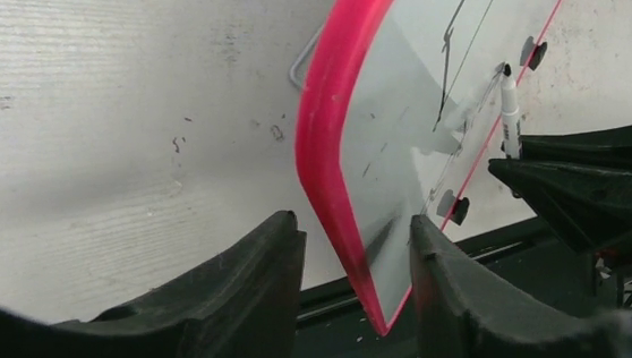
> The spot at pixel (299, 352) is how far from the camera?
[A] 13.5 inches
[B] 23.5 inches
[A]
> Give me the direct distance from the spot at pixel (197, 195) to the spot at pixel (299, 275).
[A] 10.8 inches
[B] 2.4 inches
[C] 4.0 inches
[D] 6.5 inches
[D]
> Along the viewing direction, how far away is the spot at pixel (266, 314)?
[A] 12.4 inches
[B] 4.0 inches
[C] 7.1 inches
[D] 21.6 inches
[B]
